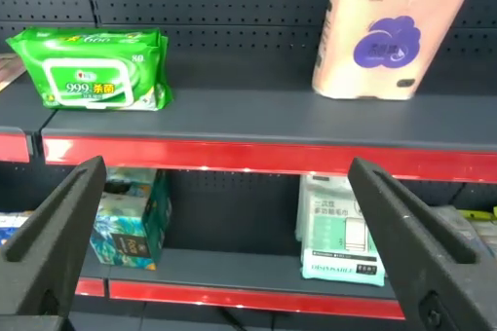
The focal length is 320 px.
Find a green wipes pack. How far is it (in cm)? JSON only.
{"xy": [94, 66], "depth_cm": 44.0}
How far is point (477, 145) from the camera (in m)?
0.40
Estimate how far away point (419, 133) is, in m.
0.42
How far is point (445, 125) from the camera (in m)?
0.44
